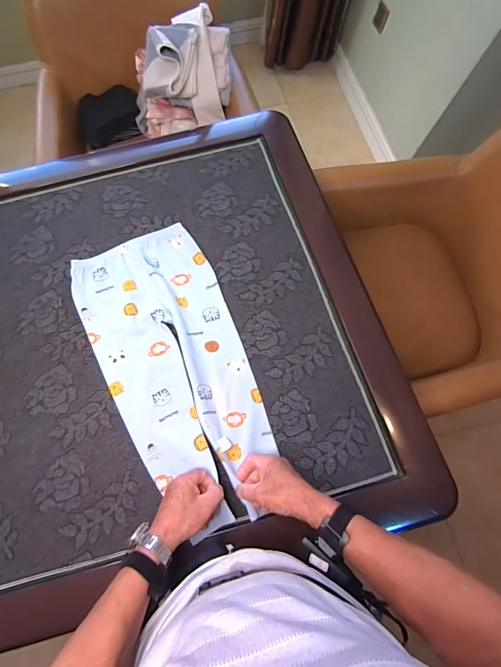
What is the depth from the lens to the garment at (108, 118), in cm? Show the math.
Opposite edges: (78, 127), (138, 108)
Physical size across the view: about 22.6 cm
Size in the image = sqrt((138 - 78)^2 + (127 - 108)^2) = 63 px
Focal length: about 340 px
Depth = focal length * physical size / size in the image = 340 * 22.6 / 63 = 122.0 cm
